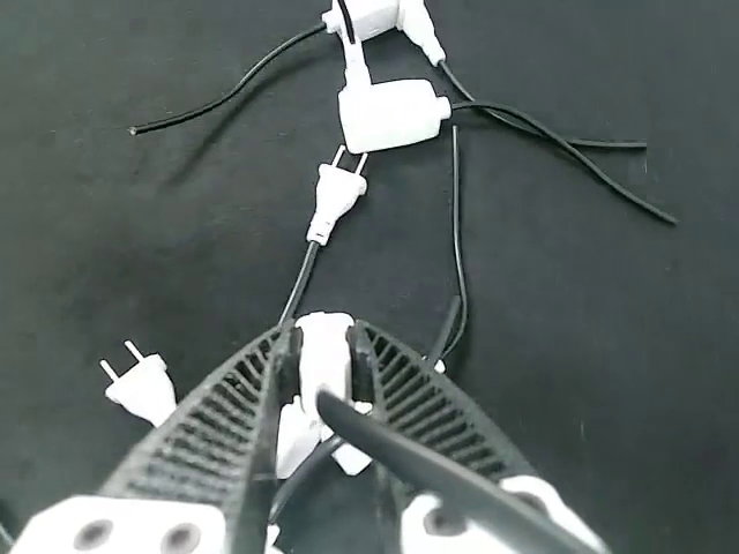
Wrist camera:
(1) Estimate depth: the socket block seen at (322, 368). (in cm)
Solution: 12 cm.
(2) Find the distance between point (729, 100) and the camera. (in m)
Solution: 0.29 m.
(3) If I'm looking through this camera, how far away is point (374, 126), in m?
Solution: 0.27 m.
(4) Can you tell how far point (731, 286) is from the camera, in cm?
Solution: 24 cm.
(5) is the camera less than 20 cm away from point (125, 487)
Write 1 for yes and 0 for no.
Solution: 1
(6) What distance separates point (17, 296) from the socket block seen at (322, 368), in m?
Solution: 0.20 m.
